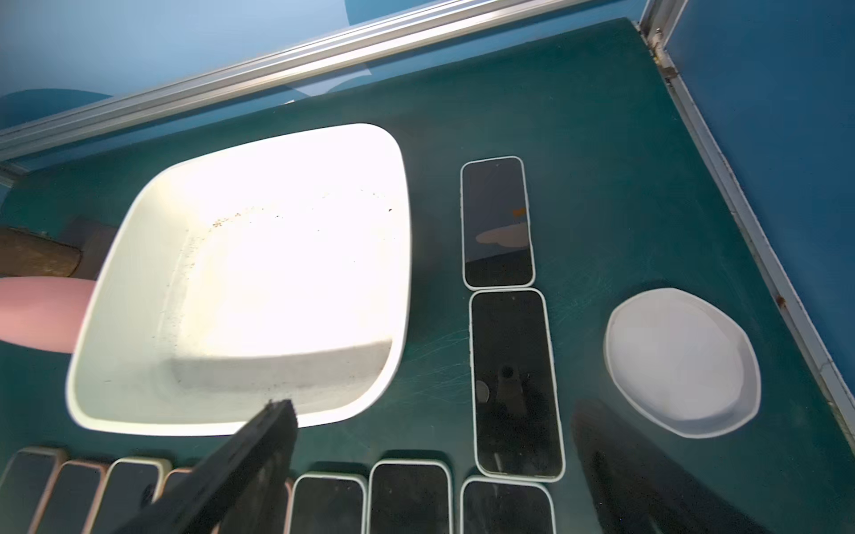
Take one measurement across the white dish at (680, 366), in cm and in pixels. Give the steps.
Physical size ≈ 11.1 cm
Edges: (646, 416), (721, 311)
Apparent size = sqrt((721 - 646)^2 + (416 - 311)^2) = 129 px
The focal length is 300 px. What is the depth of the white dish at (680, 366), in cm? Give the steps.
Depth = focal length * physical size / apparent size = 300 * 11.1 / 129 = 25.8 cm
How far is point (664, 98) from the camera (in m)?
0.36
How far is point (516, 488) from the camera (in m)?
0.26
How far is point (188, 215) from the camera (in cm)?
39.0
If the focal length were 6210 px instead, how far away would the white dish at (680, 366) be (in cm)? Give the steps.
Depth = focal length * physical size / apparent size = 6210 * 11.1 / 129 = 534.3 cm
